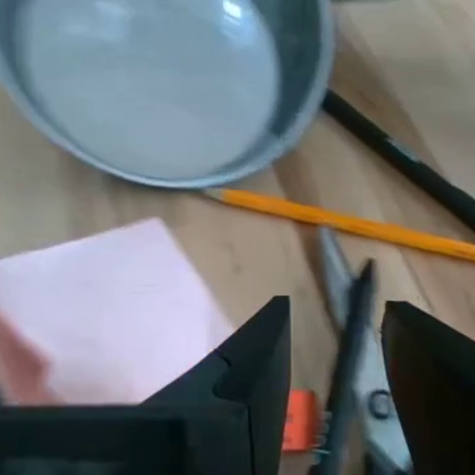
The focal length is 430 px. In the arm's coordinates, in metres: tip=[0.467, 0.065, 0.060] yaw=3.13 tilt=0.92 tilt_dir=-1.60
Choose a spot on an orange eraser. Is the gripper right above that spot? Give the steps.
Orange eraser: at (300, 424)
Going straight down, the gripper lands at: (322, 376)
Offset right in the image ≈ -0.009 m
Offset up in the image ≈ -0.017 m
Image right, in the arm's axes = (cos(yaw), sin(yaw)) = (cos(3.13), sin(3.13)) = (-1.000, 0.012)
Image up, in the arm's axes = (-sin(yaw), cos(yaw)) = (-0.012, -1.000)
Move = offset right * image right + offset up * image up = -0.009 * (-1.000, 0.012) + (-0.017) * (-0.012, -1.000) = (0.009, 0.017) m
Goal = tip + move = (0.467, 0.065) + (0.009, 0.017) = (0.476, 0.082) m
Distance to move = sqrt(0.009^2 + 0.017^2) = 0.019 m
Lined up (within 0.02 m)? 0.019 < 0.02, so yes
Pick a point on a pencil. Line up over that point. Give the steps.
Pencil: at (381, 231)
Going straight down, the gripper lands at: (322, 376)
Offset right in the image ≈ 0.028 m
Offset up in the image ≈ 0.065 m
Image right, in the arm's axes = (cos(yaw), sin(yaw)) = (cos(3.13), sin(3.13)) = (-1.000, 0.012)
Image up, in the arm's axes = (-sin(yaw), cos(yaw)) = (-0.012, -1.000)
Move = offset right * image right + offset up * image up = 0.028 * (-1.000, 0.012) + 0.065 * (-0.012, -1.000) = (-0.029, -0.065) m
Goal = tip + move = (0.467, 0.065) + (-0.029, -0.065) = (0.438, 0.000) m
Distance to move = sqrt((-0.029)^2 + (-0.065)^2) = 0.071 m
Already lined up (within 0.02 m)? 0.071 >= 0.02, so no
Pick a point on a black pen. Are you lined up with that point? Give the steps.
Black pen: at (470, 211)
Going straight down, the gripper lands at: (322, 376)
Offset right in the image ≈ 0.072 m
Offset up in the image ≈ 0.078 m
Image right, in the arm's axes = (cos(yaw), sin(yaw)) = (cos(3.13), sin(3.13)) = (-1.000, 0.012)
Image up, in the arm's axes = (-sin(yaw), cos(yaw)) = (-0.012, -1.000)
Move = offset right * image right + offset up * image up = 0.072 * (-1.000, 0.012) + 0.078 * (-0.012, -1.000) = (-0.073, -0.077) m
Goal = tip + move = (0.467, 0.065) + (-0.073, -0.077) = (0.394, -0.012) m
Distance to move = sqrt((-0.073)^2 + (-0.077)^2) = 0.106 m
Lined up (within 0.02 m)? 0.106 >= 0.02, so no
